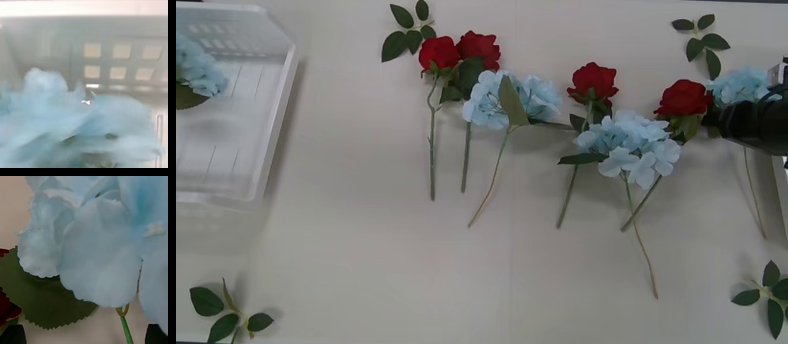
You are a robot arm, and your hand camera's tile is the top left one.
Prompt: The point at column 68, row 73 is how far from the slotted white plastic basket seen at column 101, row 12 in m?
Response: It's about 0.093 meters.

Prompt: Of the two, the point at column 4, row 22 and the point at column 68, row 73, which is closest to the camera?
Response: Should be the point at column 4, row 22.

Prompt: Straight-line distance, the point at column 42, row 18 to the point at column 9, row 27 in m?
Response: ~0.029 meters

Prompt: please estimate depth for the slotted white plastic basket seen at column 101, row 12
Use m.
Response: Close to 0.237 meters.

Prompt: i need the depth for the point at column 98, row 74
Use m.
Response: The depth is 0.314 meters.

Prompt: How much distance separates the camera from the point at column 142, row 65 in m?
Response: Depth: 0.296 meters.

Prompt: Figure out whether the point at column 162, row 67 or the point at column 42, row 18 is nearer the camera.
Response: The point at column 42, row 18 is nearer.

